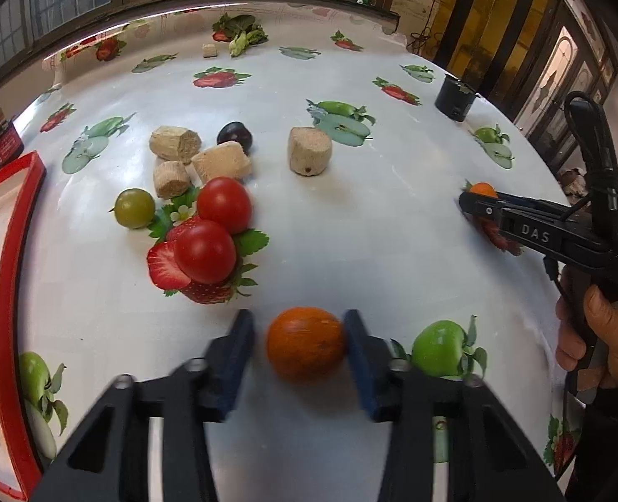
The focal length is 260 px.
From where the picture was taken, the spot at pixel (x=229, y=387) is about 0.073 m away.
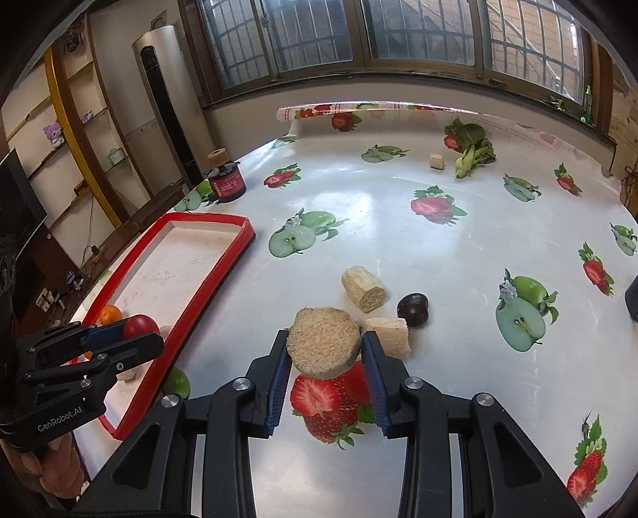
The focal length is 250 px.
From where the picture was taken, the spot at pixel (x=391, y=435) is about 0.065 m away.
